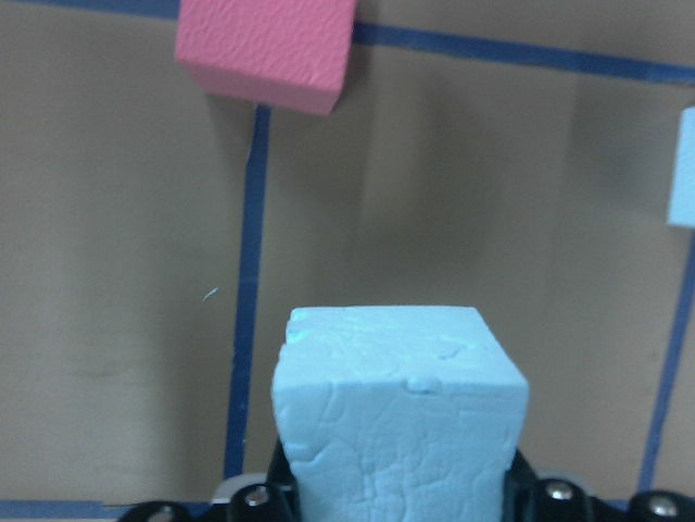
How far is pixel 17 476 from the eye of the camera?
249 millimetres

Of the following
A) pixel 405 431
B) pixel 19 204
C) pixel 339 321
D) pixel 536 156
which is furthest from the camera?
pixel 536 156

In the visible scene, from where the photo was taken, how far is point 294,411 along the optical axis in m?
0.119

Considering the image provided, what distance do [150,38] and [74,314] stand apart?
0.133 metres

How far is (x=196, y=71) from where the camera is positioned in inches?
7.46

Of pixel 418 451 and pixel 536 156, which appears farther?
pixel 536 156

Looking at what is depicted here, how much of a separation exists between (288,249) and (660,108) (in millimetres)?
207

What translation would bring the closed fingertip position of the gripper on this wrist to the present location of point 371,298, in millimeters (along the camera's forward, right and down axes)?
(98, -1, -39)

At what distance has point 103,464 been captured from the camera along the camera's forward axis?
0.253 metres

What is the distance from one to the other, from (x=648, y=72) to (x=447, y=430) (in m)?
0.234

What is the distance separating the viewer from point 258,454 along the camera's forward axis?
263 millimetres

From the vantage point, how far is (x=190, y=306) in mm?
247

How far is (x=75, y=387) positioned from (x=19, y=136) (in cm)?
12.0

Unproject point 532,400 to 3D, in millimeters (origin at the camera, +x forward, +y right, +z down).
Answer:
(279, 101, 76)

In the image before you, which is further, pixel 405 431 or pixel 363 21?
pixel 363 21

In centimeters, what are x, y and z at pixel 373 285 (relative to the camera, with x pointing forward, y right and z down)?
(25.7, 1.2, 1.1)

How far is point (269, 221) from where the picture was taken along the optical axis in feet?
0.804

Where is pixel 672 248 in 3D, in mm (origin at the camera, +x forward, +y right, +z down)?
(276, 177, -8)

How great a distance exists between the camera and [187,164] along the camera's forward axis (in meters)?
0.236

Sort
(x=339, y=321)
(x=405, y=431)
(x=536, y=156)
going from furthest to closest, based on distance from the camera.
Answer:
(x=536, y=156) → (x=339, y=321) → (x=405, y=431)

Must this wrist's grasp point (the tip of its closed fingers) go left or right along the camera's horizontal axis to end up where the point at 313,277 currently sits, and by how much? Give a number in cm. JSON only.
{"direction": "left", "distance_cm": 3.1}

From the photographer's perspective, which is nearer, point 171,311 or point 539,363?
point 171,311

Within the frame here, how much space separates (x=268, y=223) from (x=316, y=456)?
0.471ft

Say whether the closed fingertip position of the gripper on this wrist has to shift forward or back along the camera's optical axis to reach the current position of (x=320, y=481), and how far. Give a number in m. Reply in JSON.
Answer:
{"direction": "back", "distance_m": 0.038}

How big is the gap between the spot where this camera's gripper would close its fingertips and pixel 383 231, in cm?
11.9

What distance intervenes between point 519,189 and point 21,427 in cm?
27.5

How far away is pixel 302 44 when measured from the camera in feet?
0.575
